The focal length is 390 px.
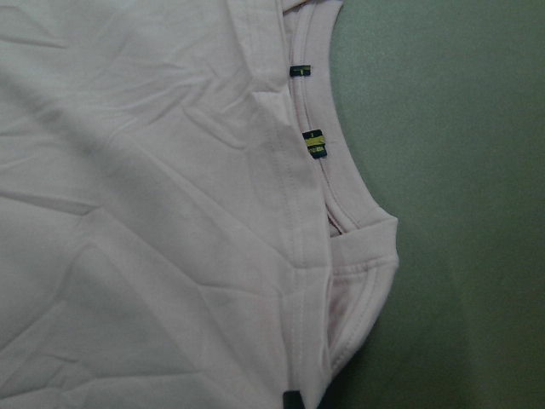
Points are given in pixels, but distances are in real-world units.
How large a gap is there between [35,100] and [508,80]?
28.2 cm

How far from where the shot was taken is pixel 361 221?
0.201m

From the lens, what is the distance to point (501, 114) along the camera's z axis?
0.733 feet

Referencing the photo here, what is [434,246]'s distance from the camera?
205mm

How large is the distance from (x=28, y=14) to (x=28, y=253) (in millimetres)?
163

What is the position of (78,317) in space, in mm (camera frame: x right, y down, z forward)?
(-100, 59, 202)

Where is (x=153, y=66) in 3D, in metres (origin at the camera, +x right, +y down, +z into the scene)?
(-0.074, -0.084, 0.242)

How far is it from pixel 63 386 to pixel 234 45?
209 millimetres

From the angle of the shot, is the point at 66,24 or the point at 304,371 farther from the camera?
the point at 66,24

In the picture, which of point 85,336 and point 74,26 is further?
point 74,26

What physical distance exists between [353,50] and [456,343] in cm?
17.4

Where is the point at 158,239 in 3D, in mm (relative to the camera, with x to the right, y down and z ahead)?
(-61, 19, 210)

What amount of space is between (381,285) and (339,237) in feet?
0.101

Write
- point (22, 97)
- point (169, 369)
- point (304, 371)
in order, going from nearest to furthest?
point (304, 371) < point (169, 369) < point (22, 97)

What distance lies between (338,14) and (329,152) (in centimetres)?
9.8

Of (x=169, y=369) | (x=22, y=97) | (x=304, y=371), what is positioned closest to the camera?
(x=304, y=371)

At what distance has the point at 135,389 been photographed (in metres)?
0.189

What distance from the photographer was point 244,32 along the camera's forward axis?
24.2 cm

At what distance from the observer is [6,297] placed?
204 millimetres

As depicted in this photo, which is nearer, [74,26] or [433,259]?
[433,259]

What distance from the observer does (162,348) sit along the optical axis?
0.193m

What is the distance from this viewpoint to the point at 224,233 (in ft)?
0.676

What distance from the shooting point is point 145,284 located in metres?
0.203
